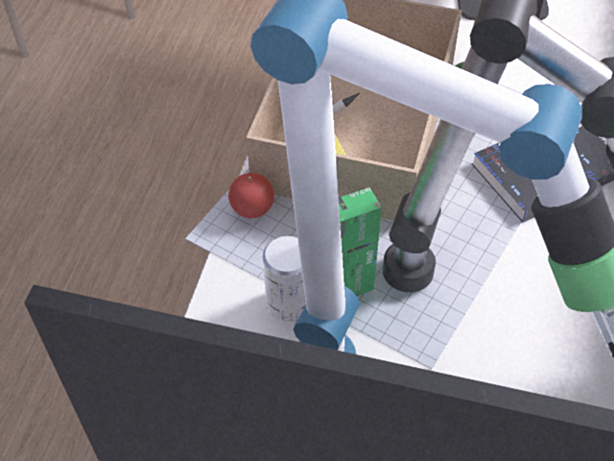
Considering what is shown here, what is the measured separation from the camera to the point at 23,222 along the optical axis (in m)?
2.504

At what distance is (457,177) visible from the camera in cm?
144.1

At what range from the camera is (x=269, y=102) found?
1.398 metres

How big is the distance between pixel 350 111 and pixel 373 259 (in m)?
0.375

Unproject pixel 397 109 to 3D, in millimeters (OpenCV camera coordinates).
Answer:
(156, -207, 1530)

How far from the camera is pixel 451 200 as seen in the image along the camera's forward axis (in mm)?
1412

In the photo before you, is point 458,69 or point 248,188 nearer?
point 458,69

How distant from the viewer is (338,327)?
1103 millimetres

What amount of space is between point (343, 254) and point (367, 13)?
55.2 centimetres

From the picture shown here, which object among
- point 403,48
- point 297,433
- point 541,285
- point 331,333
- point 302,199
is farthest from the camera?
point 541,285

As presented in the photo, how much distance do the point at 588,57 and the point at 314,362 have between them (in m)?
0.437

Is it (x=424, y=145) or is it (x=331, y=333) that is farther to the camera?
(x=424, y=145)

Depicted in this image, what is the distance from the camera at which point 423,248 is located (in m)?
1.217

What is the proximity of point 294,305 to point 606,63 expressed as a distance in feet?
1.752

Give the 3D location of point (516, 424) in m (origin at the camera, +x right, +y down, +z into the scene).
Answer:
(0.175, 0.162, 0.745)

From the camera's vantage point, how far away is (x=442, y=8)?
4.963ft

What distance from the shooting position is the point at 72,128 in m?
2.725

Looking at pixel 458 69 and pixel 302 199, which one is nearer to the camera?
pixel 458 69

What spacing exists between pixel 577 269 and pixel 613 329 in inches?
2.97

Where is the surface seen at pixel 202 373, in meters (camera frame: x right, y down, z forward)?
(-0.095, 0.131, 0.816)

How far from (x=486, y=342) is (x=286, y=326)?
0.934 ft

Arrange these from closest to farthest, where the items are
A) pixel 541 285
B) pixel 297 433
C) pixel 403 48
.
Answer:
pixel 403 48 → pixel 297 433 → pixel 541 285

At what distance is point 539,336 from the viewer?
1262 millimetres
